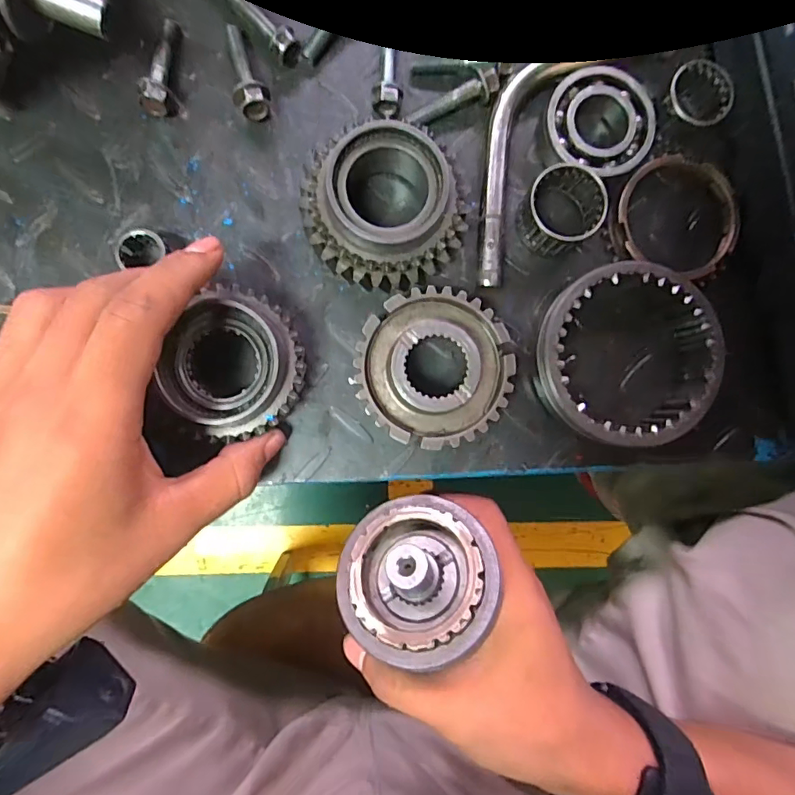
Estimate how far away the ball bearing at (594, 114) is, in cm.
23.7
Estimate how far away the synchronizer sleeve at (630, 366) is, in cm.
23.0
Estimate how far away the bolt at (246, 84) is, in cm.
22.8
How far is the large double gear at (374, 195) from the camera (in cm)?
22.2
